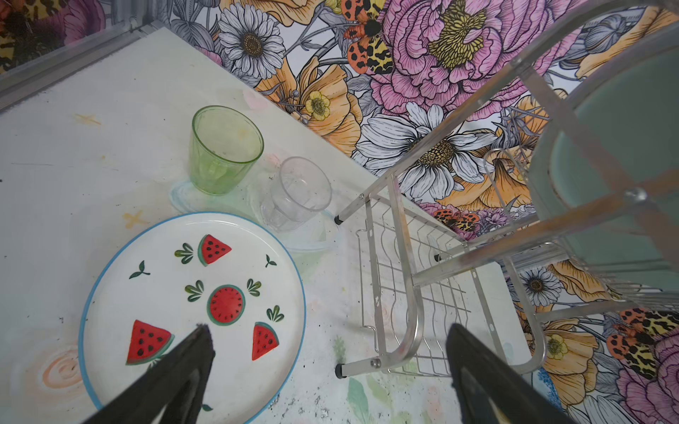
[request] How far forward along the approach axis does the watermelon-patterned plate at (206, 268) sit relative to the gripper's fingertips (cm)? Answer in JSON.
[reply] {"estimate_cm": 15.2}
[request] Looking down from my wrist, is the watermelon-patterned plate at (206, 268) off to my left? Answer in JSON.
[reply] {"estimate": true}
